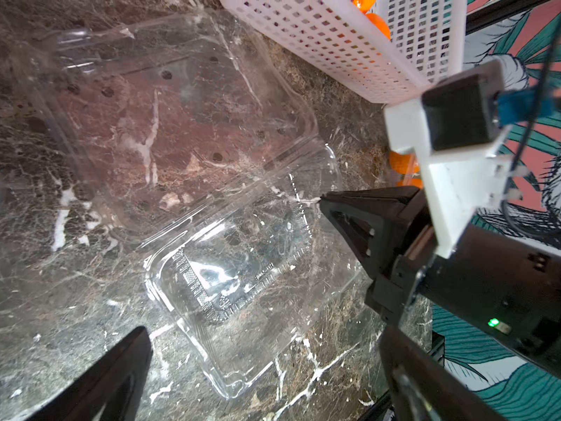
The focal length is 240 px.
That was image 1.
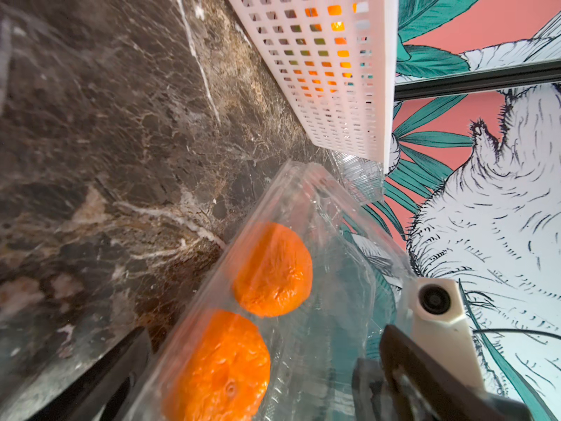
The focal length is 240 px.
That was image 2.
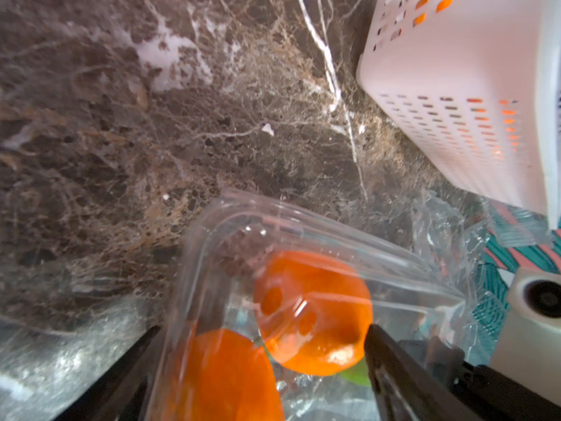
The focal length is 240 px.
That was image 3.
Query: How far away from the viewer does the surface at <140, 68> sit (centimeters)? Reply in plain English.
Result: 9.5cm.
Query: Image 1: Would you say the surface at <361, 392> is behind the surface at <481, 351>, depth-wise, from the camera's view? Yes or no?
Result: No.
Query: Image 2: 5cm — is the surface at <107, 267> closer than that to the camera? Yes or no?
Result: No.
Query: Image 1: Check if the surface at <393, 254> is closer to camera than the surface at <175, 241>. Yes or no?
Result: Yes.
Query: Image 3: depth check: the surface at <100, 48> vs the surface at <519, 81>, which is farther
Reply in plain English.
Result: The surface at <519, 81> lies farther out.
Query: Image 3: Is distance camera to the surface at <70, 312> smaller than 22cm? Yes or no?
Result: Yes.
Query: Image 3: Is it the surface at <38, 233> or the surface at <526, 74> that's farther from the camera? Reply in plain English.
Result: the surface at <526, 74>
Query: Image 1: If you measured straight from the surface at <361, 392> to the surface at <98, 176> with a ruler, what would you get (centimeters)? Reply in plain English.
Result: Estimated: 46.7cm.
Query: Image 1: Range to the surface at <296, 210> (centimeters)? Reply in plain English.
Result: Close to 28.8cm.
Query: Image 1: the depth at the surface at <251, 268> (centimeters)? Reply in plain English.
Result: Its depth is about 24.9cm.
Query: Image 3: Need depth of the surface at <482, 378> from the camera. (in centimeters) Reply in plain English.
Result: Roughly 17.6cm.
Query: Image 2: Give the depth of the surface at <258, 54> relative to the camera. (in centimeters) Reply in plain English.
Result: I'd estimate 20.7cm.
